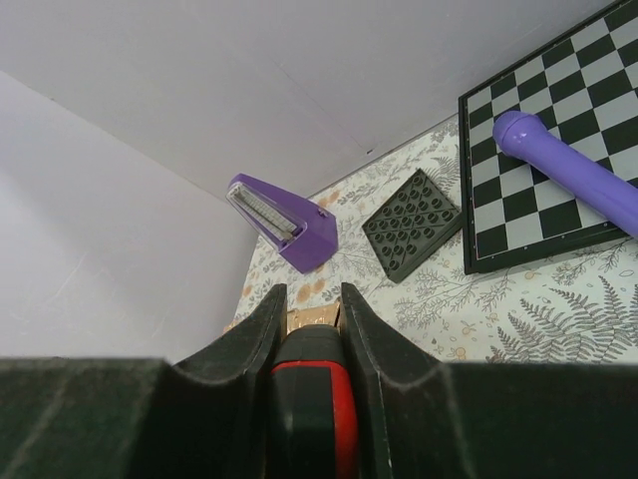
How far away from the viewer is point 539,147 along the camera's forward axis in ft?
1.304

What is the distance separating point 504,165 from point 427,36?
0.230 m

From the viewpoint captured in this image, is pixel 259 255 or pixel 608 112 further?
pixel 259 255

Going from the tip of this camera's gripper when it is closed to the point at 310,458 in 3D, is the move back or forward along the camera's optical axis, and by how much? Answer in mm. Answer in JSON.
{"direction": "back", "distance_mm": 79}

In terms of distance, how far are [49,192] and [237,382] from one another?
2.795ft

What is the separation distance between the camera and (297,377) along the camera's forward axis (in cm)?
8.0

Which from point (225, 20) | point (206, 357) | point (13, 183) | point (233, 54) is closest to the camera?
point (206, 357)

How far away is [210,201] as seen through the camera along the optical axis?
3.204ft

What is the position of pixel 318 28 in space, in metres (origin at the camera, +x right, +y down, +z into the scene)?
(-0.001, -0.318, 0.576)

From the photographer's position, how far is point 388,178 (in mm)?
680

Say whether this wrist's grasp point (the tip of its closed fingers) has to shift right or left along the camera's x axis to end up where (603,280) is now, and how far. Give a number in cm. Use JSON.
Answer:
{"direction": "right", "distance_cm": 25.7}

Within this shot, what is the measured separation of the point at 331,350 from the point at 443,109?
640mm

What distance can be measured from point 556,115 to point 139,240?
2.524 feet

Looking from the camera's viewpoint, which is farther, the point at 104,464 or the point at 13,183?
the point at 13,183

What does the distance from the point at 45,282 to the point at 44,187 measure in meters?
0.185

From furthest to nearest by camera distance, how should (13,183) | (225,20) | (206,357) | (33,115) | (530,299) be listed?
(33,115), (13,183), (225,20), (530,299), (206,357)

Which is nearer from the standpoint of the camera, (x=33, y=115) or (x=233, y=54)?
(x=233, y=54)

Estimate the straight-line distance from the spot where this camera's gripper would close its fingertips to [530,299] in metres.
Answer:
0.325

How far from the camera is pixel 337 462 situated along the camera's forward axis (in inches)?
2.78

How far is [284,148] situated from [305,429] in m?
0.769

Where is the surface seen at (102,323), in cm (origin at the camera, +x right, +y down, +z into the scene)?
(-40.9, 15.0, 73.2)

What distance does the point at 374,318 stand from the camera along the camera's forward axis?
0.109 metres

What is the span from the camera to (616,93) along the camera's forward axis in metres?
0.404

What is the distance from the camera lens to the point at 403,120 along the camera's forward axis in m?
0.686

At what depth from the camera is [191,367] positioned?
0.074 m

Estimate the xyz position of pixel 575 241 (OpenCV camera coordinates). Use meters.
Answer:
(0.242, -0.002, 0.367)

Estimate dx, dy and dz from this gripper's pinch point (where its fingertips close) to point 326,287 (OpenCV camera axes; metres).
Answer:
(0.013, 0.055, 0.513)
